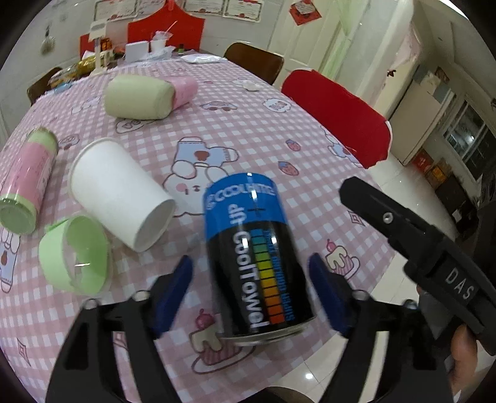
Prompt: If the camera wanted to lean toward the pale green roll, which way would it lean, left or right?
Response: Left

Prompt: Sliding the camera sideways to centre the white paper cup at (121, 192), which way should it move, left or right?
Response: Left

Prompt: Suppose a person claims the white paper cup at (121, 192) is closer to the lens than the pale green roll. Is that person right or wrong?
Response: Right

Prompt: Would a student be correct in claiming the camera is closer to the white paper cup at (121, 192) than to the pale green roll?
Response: Yes

